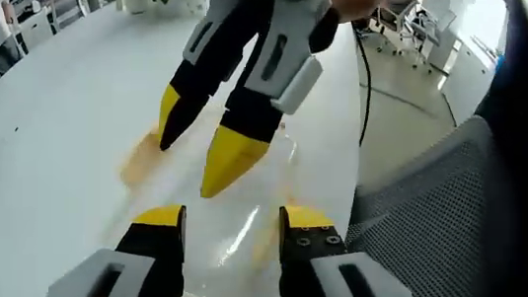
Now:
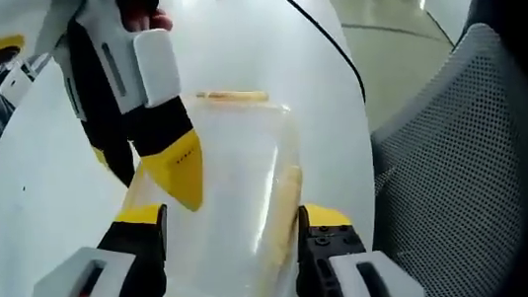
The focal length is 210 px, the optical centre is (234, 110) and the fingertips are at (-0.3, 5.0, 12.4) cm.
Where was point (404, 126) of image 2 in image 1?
[385, 189]
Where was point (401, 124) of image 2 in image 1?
[383, 187]
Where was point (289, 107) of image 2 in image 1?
[297, 142]
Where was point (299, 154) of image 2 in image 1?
[294, 182]
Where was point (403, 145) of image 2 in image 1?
[380, 204]
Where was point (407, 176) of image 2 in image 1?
[378, 229]
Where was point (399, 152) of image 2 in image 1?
[375, 209]
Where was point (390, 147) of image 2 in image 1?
[368, 204]
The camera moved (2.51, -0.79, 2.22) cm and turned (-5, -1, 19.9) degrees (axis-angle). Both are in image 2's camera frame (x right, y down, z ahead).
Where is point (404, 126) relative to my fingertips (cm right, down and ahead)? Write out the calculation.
Match in image 1: (385, 189)
Lens distortion: too large to triangulate
Estimated depth ≈ 15.4 cm
Right of the camera ≈ 16.5 cm
Down from the camera ≈ 1.6 cm
From the fingertips = (right, down, depth) − fingertips = (16.5, 1.6, 15.4) − (-0.3, 5.0, 12.4) = (16.8, -3.4, 3.0) cm
If I closed now, would that point be between the fingertips? no
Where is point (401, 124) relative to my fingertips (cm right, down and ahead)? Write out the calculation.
Match in image 1: (383, 187)
Lens distortion: too large to triangulate
Estimated depth ≈ 15.7 cm
Right of the camera ≈ 16.3 cm
Down from the camera ≈ 1.4 cm
From the fingertips = (right, down, depth) − fingertips = (16.3, 1.4, 15.7) − (-0.3, 5.0, 12.4) = (16.6, -3.6, 3.3) cm
If I closed now, would that point be between the fingertips? no
